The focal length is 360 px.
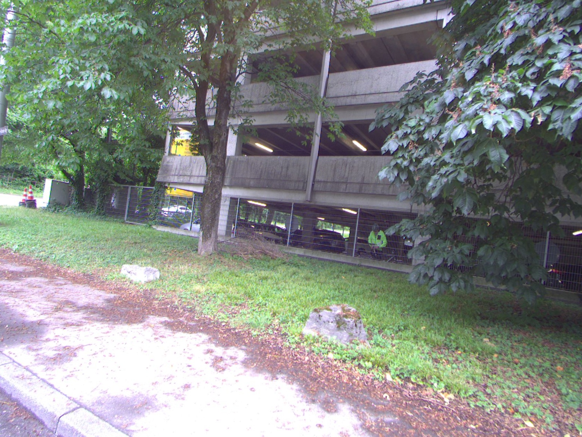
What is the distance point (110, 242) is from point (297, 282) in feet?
20.0

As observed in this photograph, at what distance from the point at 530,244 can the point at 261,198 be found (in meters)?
10.0

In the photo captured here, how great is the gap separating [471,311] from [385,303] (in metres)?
1.33

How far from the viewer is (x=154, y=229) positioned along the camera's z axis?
640 inches

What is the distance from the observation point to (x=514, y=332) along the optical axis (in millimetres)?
5157

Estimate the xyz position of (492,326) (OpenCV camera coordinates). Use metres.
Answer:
(2.93, 1.52, 5.25)

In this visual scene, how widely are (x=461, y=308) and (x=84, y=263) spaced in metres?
7.22

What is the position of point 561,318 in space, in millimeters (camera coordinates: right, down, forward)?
(4768, 1705, 6400)

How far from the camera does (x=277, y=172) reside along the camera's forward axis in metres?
13.4

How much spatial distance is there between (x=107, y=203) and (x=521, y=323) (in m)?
19.0

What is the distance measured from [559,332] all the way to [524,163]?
9.46 ft

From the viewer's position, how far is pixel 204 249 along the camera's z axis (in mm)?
8757

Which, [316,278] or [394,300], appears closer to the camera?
[394,300]

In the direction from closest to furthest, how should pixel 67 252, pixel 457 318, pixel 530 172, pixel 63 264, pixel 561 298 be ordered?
1. pixel 530 172
2. pixel 457 318
3. pixel 63 264
4. pixel 67 252
5. pixel 561 298

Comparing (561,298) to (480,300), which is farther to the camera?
(561,298)

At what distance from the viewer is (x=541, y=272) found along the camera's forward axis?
4316 mm

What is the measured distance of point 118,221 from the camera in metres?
17.8

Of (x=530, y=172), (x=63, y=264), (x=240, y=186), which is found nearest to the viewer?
(x=530, y=172)

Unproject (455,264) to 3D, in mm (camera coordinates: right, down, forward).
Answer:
(2220, 599, 4896)

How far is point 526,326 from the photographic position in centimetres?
546

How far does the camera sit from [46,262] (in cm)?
707

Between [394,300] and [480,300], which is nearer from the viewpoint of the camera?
[394,300]

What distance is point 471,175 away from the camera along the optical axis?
336 cm
